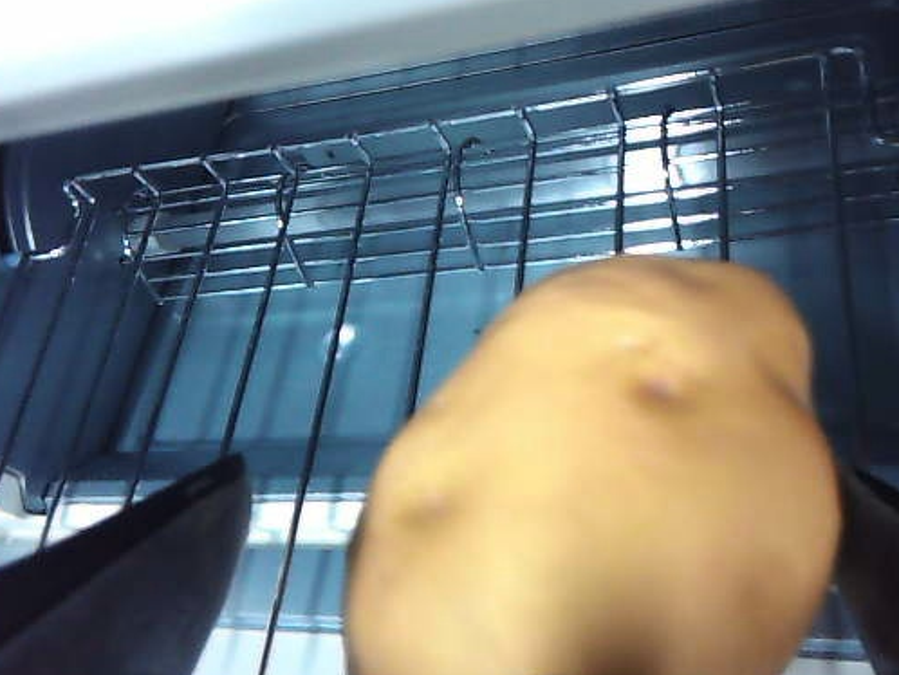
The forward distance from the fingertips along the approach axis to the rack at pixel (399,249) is 16.6 centimeters.
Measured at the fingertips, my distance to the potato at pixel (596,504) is 5.1 centimeters.
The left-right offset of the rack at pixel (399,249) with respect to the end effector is 4.9 centimeters to the left.
